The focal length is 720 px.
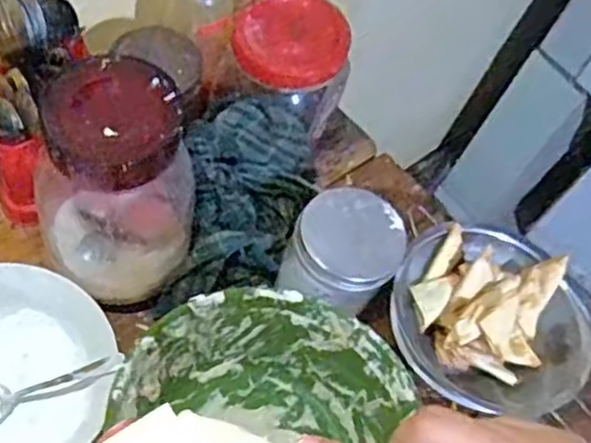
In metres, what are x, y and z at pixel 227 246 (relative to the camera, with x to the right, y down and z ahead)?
(-0.059, 0.022, 0.626)

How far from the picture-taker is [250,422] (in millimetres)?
612

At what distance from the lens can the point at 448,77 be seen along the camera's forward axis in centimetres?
172.3

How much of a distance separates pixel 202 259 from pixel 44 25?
250mm

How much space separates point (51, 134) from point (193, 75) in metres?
0.193

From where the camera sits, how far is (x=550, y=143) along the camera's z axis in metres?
1.572

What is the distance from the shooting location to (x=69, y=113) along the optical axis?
51.4 cm

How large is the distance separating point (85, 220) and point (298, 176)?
200 millimetres

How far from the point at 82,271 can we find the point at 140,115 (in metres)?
0.196

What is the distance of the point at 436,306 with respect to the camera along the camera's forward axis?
25.95 inches

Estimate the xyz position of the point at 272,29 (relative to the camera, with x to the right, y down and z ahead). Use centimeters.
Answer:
(-2.5, -16.8, 68.5)

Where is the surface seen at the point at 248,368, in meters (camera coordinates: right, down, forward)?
(-0.042, 0.131, 0.640)

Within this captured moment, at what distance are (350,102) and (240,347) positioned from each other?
1.193 meters

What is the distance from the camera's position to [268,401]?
632 mm

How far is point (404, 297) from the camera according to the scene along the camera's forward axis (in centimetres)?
65.3

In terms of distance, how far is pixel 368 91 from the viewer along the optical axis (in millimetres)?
1752

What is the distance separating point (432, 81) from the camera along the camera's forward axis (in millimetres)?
1732

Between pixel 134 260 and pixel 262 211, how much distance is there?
0.416 feet
